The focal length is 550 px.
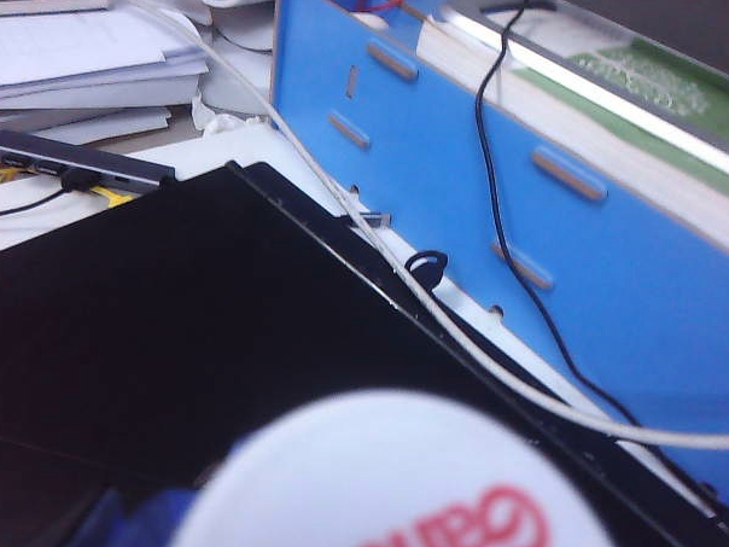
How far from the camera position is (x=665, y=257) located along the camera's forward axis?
243 millimetres

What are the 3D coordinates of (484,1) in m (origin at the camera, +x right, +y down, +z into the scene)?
(0.080, -0.181, 0.364)

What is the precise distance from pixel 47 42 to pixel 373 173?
288 mm

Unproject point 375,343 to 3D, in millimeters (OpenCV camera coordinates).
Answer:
(6, 35, 276)

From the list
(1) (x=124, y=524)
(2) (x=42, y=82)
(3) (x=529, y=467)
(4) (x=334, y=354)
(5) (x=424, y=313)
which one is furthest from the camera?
(2) (x=42, y=82)

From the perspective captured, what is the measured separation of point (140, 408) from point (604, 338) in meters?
0.223

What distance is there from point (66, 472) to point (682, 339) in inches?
10.45

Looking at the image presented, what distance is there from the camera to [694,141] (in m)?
0.262

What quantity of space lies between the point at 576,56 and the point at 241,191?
22.1 cm

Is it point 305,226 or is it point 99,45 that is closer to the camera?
point 305,226

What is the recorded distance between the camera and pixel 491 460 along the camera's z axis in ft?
0.785

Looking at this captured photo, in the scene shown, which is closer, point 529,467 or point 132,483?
point 132,483

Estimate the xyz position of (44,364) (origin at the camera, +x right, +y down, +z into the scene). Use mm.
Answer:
(-139, 39, 242)

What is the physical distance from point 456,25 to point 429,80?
5.1 centimetres

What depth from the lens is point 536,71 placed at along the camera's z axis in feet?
0.992

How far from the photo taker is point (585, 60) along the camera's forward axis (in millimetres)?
329

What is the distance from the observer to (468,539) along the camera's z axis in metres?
0.214

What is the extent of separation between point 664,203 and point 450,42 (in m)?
0.149

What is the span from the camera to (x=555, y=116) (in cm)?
27.9

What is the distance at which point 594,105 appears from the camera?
0.929 ft

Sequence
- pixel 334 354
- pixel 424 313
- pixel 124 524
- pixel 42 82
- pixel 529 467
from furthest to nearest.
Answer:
pixel 42 82 > pixel 424 313 > pixel 334 354 > pixel 529 467 > pixel 124 524

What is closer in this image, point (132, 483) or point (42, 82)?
point (132, 483)

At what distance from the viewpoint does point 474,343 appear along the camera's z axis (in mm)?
291
